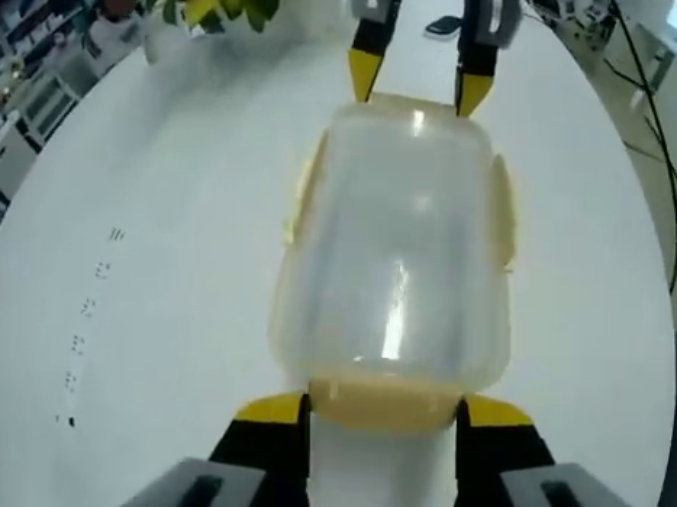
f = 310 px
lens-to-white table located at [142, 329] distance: 22 centimeters.
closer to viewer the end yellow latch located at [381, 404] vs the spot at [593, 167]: The end yellow latch located at [381, 404].
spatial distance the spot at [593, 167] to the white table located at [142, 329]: 49 centimeters.
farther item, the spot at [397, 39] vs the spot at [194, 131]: The spot at [397, 39].
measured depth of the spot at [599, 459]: 13 centimeters.
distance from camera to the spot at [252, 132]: 31 centimeters.
